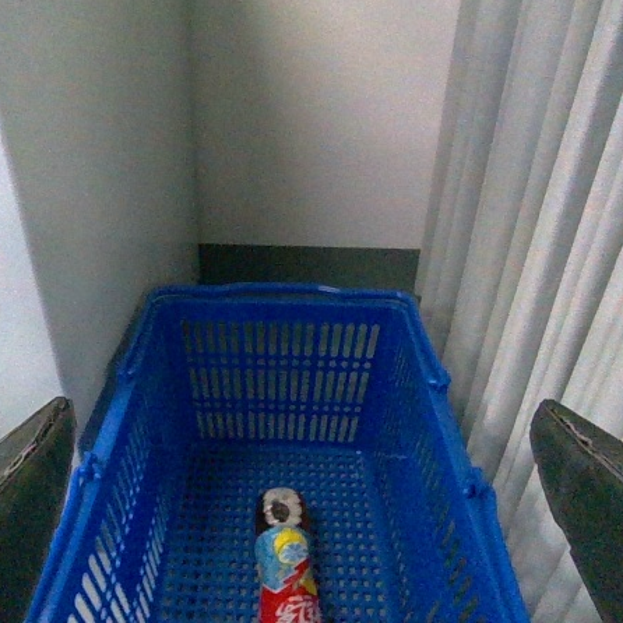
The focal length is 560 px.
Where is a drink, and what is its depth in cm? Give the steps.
Pixel: (285, 567)
Edge pixels: (256, 557), (311, 554)
Size in pixels = √((311 − 256)² + (557 − 554)²) = 55 px
Actual size ≈ 5.9 cm
Depth = focal length × actual size ÷ size in pixels = 560 × 5.9 ÷ 55 = 60.1 cm
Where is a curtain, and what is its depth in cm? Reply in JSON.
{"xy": [588, 203], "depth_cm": 42.9}
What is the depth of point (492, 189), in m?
0.631
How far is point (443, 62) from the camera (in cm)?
73.2
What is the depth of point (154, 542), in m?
0.621
